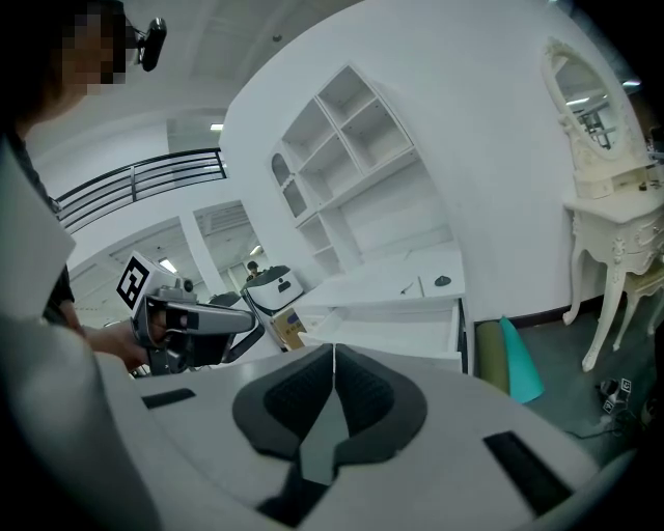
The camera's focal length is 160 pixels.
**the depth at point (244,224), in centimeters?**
338.0cm

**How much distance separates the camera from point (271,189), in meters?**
1.613m

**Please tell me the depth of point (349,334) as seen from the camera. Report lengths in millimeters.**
681mm

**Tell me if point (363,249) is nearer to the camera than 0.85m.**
no

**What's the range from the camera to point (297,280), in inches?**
72.2in

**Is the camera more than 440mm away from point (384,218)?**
yes

